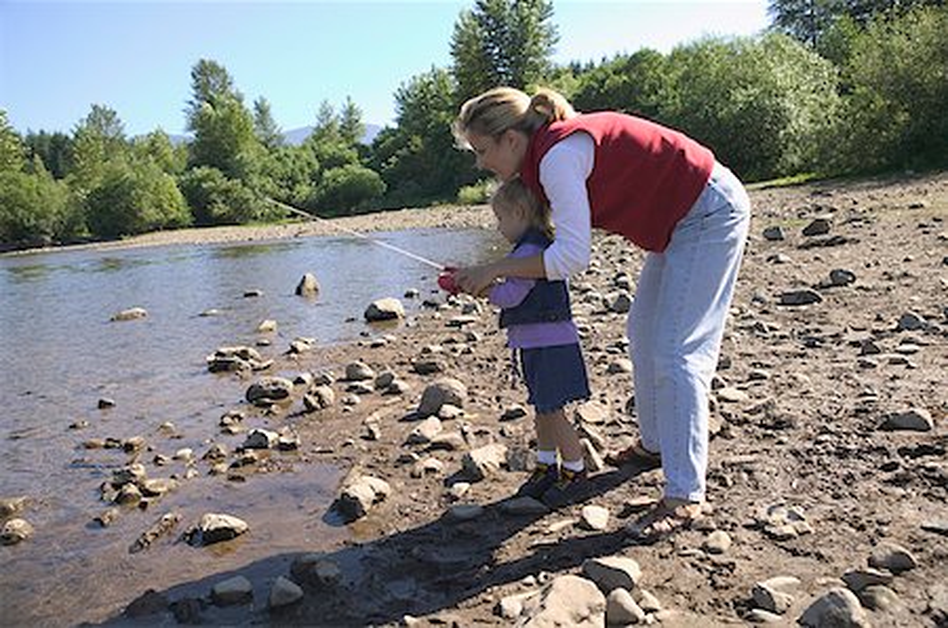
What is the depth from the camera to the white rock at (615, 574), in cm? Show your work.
Edge pixels: (583, 574), (641, 570)
Physical span across the line of sight ≈ 23.0 cm
Span in pixels = sqrt((641 - 583)^2 + (574 - 570)^2) = 58 px
Focal length ≈ 830 px
Depth = focal length * physical span / span in pixels = 830 * 23.0 / 58 = 329.1 cm
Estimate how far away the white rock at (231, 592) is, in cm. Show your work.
Edge pixels: (209, 597), (252, 586)
Physical span across the line of sight ≈ 19.3 cm
Span in pixels = sqrt((252 - 209)^2 + (597 - 586)^2) = 44 px
Depth = focal length * physical span / span in pixels = 830 * 19.3 / 44 = 364.1 cm
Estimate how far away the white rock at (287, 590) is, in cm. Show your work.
Edge pixels: (268, 594), (303, 594)
Physical span across the line of sight ≈ 14.9 cm
Span in pixels = 303 - 268 = 35 px
Depth = focal length * physical span / span in pixels = 830 * 14.9 / 35 = 353.3 cm
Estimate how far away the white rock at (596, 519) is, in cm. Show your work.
Edge pixels: (580, 517), (609, 517)
Physical span across the line of sight ≈ 13.9 cm
Span in pixels = 609 - 580 = 29 px
Depth = focal length * physical span / span in pixels = 830 * 13.9 / 29 = 397.8 cm
